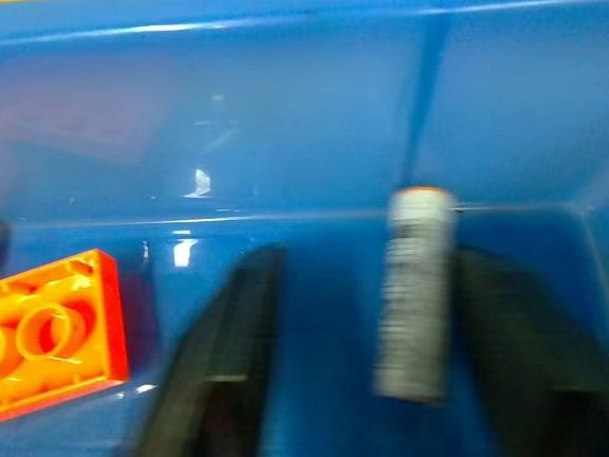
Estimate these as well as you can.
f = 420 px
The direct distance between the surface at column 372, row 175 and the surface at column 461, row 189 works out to 23 mm.
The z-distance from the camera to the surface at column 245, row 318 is 71 mm.
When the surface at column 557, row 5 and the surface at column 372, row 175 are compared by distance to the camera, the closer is the surface at column 557, row 5.
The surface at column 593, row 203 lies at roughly 107 mm from the camera.
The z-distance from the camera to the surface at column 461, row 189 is 102 mm.
